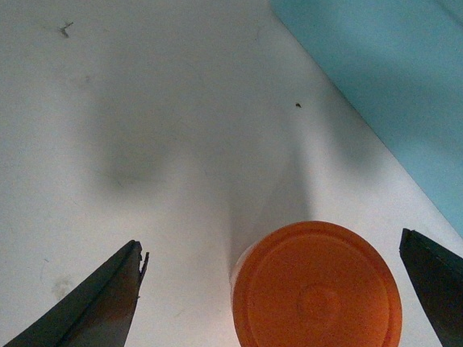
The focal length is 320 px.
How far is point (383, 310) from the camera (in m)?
0.08
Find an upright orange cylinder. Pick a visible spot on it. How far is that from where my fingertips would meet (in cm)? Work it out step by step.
Where the fingertips would meet: pixel (257, 243), depth ≈ 10.0 cm
Upright orange cylinder: pixel (317, 292), depth ≈ 8.5 cm
Ahead = object depth - fingertip depth = 8.5 - 10.0 = -1.5 cm
Right of the fingertips ≈ 1.5 cm
Down from the fingertips ≈ 1.0 cm
Distance = sqrt(ahead^2 + right^2 + down^2) = sqrt((-1.5)^2 + 1.5^2 + 1.0^2) = 2.3 cm
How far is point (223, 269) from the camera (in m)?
0.15
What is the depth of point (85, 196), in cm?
15.9
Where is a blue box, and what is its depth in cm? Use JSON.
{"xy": [378, 55], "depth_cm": 13.8}
